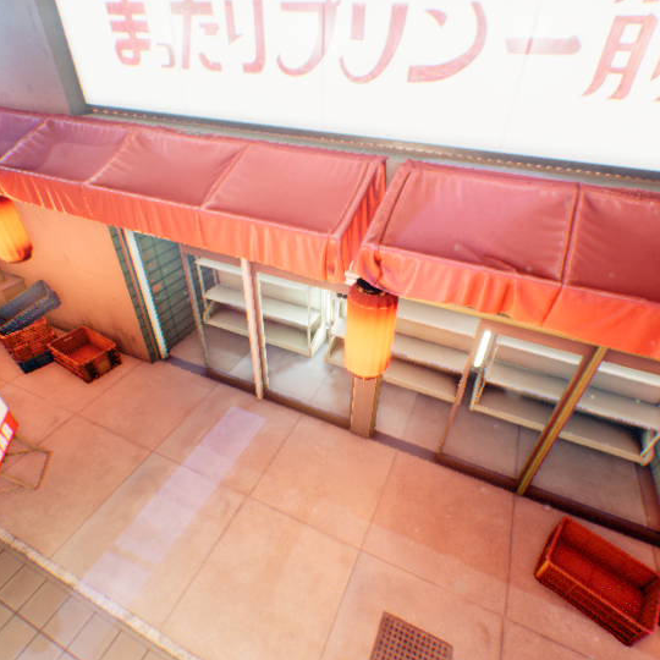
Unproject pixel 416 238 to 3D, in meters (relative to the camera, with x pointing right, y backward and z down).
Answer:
(0.62, -2.80, -0.65)

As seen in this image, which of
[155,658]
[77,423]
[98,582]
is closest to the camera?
[155,658]

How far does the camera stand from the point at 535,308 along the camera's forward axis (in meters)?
2.45

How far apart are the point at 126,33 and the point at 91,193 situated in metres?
1.73

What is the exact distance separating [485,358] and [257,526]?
4012 millimetres

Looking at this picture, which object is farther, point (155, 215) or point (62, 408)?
point (62, 408)

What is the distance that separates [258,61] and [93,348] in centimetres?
565

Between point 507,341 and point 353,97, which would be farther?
point 507,341

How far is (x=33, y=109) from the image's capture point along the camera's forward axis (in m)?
4.60

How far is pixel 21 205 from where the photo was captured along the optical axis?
5760 mm

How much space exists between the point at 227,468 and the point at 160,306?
117 inches

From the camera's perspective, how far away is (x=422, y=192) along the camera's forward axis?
2956mm

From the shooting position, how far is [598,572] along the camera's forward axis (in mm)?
4240

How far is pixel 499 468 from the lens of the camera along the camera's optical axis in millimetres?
5257

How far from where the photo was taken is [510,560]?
4336 mm

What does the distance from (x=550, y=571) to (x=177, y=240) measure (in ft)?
16.0

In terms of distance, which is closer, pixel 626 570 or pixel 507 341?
pixel 626 570

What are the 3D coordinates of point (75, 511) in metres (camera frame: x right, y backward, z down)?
(-3.02, -4.62, 2.14)

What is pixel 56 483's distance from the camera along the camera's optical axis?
4.90 metres

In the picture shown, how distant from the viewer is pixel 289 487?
4950 mm

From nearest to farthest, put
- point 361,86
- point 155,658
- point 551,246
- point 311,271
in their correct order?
point 551,246 < point 311,271 < point 361,86 < point 155,658

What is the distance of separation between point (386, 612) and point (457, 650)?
70cm

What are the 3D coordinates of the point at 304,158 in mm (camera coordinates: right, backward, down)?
(-213, -3304, -1456)
